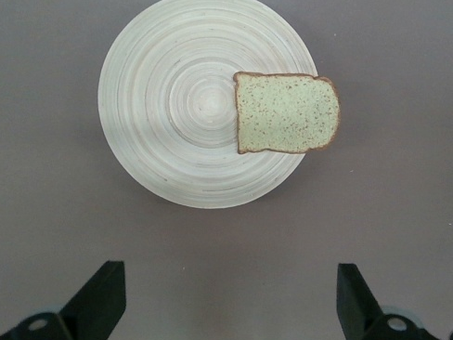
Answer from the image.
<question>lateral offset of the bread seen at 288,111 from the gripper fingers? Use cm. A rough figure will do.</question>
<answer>right by 5cm</answer>
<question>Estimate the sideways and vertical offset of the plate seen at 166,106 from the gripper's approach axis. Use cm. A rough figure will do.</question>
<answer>left by 12cm and up by 7cm</answer>
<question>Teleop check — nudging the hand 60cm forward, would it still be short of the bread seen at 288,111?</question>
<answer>no</answer>
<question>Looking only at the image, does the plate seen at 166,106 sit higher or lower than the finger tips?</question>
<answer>higher</answer>
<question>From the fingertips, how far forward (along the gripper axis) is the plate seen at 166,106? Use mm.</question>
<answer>approx. 353mm</answer>
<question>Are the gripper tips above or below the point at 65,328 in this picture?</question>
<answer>above</answer>
